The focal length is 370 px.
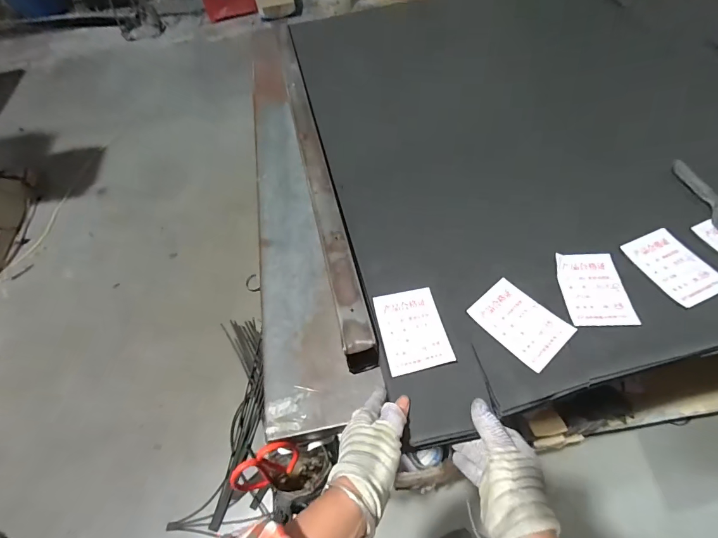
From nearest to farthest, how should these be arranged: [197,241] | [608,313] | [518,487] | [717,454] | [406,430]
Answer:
1. [518,487]
2. [406,430]
3. [608,313]
4. [717,454]
5. [197,241]

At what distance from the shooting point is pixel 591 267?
18.97 inches

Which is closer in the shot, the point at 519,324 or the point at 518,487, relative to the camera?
the point at 518,487

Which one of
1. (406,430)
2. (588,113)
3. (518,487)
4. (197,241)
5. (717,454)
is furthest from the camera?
(197,241)

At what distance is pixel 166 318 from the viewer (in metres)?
1.438

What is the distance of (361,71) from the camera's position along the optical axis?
0.763m

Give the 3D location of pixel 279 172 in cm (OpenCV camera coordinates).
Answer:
(-15.7, -19.1, 72.8)

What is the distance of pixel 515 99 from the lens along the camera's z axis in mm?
771

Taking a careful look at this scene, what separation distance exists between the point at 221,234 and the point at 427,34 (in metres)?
1.097

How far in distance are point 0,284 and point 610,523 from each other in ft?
6.883

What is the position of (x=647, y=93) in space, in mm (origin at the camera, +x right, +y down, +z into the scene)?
(486, -295, 619)

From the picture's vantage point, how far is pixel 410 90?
797 millimetres

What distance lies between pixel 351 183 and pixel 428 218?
0.627ft

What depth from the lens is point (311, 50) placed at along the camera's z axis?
73.0 centimetres

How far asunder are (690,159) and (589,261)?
27.4cm

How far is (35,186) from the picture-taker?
1.606 meters

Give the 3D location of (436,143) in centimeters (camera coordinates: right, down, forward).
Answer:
(17.4, -28.2, 82.4)

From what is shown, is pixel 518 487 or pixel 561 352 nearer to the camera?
pixel 518 487

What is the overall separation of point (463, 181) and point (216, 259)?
3.489 ft

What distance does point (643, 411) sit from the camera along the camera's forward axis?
1.029 m

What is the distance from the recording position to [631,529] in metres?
1.000

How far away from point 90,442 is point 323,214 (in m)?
1.314

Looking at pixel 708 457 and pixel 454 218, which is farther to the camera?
pixel 708 457
